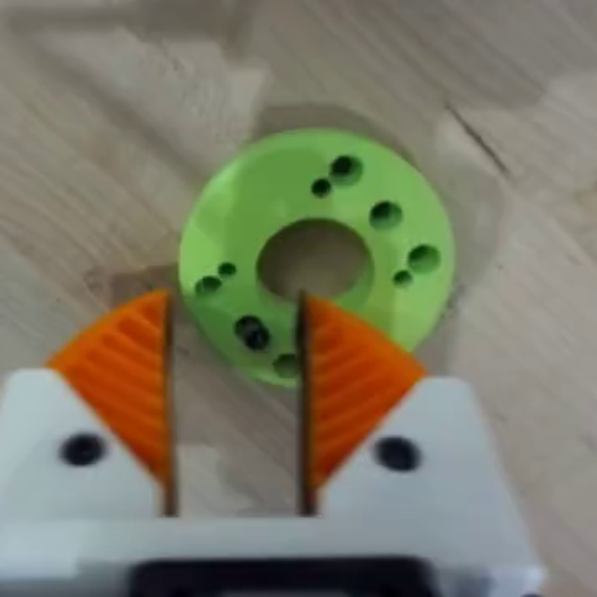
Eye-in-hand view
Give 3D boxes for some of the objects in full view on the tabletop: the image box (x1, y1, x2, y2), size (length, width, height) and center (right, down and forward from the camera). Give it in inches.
green ring disc: [179, 129, 454, 386]; [3.4, 3.1, 0.8]; [0.1, -0.6, 8.1] in

